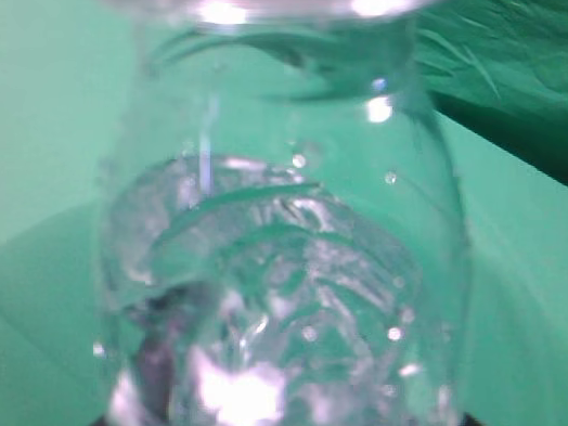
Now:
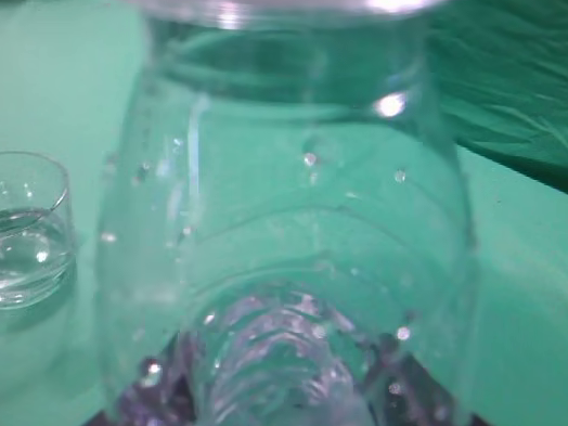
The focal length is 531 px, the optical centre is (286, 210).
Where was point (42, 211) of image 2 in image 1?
out of view
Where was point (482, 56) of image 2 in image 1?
out of view
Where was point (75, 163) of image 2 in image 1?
out of view
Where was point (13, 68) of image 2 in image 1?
out of view
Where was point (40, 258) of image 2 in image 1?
out of view
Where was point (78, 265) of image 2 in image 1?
out of view
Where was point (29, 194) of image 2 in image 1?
out of view
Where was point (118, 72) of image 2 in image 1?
out of view
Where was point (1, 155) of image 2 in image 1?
out of view
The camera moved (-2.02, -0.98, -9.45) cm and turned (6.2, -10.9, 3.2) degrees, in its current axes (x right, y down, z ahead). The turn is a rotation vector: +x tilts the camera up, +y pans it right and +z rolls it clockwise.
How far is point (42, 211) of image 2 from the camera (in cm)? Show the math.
Same point in image 1: out of view, so can't triangulate
Estimated depth ≈ 41.1 cm
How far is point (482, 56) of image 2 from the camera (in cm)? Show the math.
Same point in image 1: out of view, so can't triangulate
Estimated depth ≈ 53.2 cm
